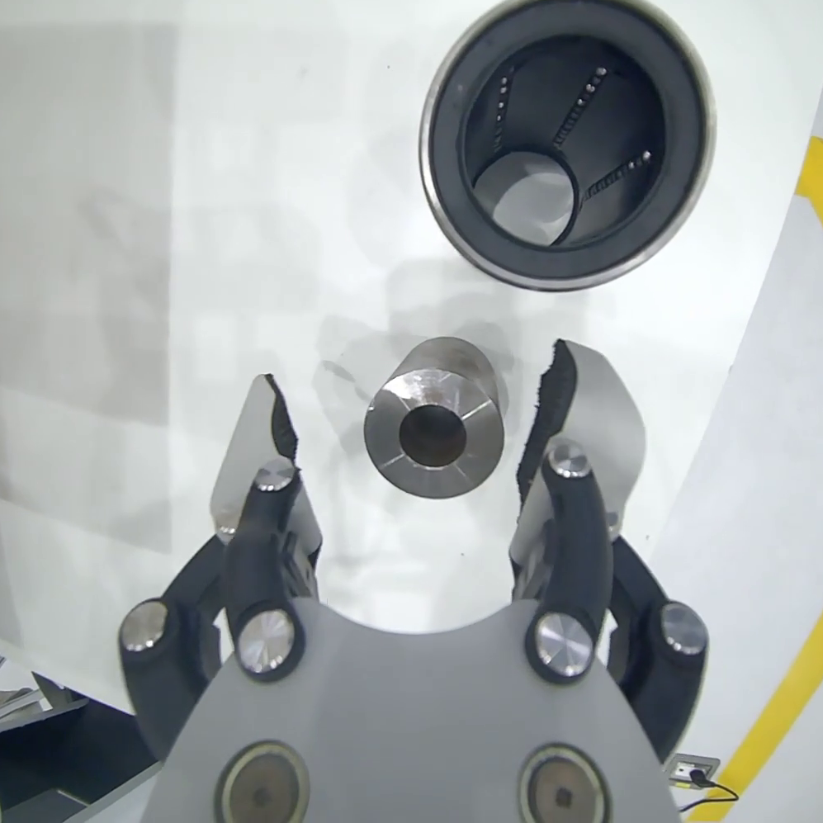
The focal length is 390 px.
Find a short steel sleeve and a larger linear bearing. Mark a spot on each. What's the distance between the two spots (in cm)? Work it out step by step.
Short steel sleeve: at (432, 440), depth ≈ 10.6 cm
Larger linear bearing: at (571, 141), depth ≈ 10.1 cm
Gap in the image plane ≈ 8.8 cm
Depth gap = 10.6 − 10.1 = 0.5 cm
Distance = √(gap in the image plane² + depth gap²) = √(8.8² + 0.5²) = 8.8 cm
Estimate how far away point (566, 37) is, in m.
0.062
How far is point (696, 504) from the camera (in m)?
0.746
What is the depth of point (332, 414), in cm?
16.0
